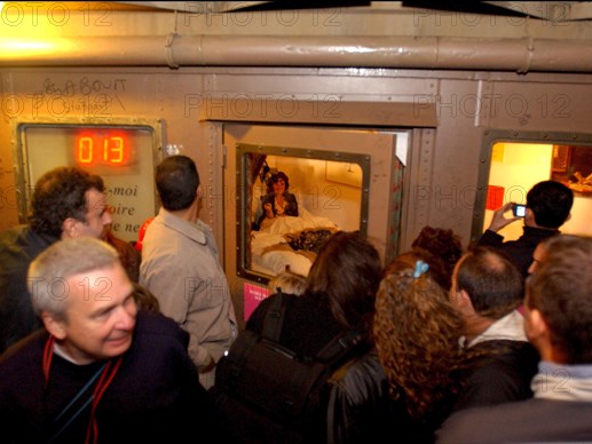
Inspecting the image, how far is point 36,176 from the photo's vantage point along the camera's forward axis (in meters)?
3.59

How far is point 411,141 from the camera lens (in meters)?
3.02

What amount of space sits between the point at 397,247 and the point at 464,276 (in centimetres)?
123

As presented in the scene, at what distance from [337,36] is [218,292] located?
5.75 ft

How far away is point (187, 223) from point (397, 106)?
1.54m

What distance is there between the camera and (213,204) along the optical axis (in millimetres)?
3430

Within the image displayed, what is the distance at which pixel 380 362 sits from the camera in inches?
69.2

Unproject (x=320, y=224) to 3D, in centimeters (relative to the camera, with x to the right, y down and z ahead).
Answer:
(21, 3, 385)

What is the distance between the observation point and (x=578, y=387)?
110 centimetres

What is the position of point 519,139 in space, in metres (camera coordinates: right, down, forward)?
(1.44, -0.53, 2.82)

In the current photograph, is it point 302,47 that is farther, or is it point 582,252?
point 302,47

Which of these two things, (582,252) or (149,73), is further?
(149,73)

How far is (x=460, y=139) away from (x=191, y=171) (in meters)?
1.77

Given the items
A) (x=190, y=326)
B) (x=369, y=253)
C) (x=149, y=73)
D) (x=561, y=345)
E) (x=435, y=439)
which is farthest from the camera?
(x=149, y=73)

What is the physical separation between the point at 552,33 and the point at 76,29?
3.19m

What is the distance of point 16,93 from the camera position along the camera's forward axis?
3.45 meters

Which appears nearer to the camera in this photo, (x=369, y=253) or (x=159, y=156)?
(x=369, y=253)

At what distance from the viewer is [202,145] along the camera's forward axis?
335cm

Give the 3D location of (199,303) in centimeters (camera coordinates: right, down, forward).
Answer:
(-56, 47, 254)

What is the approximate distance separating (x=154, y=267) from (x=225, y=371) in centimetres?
79

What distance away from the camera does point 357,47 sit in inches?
106

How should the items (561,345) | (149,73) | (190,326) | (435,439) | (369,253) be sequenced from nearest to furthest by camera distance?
(561,345) < (435,439) < (369,253) < (190,326) < (149,73)
